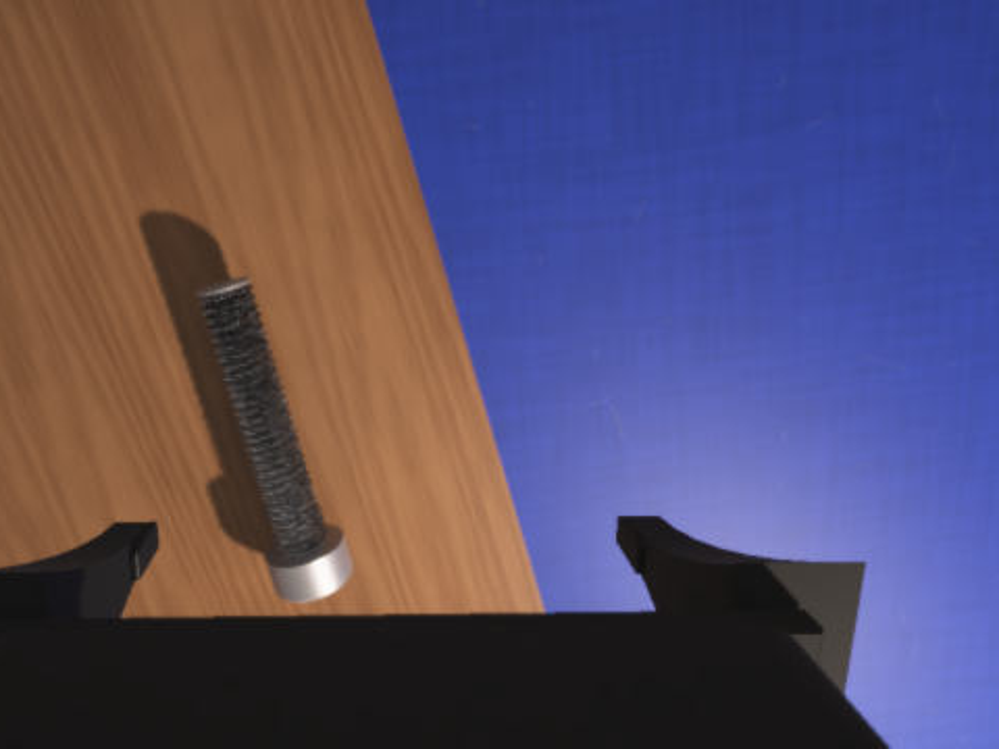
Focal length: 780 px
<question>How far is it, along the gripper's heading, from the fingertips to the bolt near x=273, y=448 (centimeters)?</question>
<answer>10.9 cm</answer>
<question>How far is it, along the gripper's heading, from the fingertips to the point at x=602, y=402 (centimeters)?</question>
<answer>14.2 cm</answer>
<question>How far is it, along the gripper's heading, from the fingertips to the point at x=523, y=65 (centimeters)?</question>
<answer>13.9 cm</answer>
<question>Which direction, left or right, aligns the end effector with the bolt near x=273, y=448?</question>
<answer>left</answer>
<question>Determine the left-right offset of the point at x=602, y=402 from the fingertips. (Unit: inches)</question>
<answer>right 3.3 in</answer>
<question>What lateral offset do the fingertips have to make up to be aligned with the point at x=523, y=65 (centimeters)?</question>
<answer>right 4.8 cm</answer>
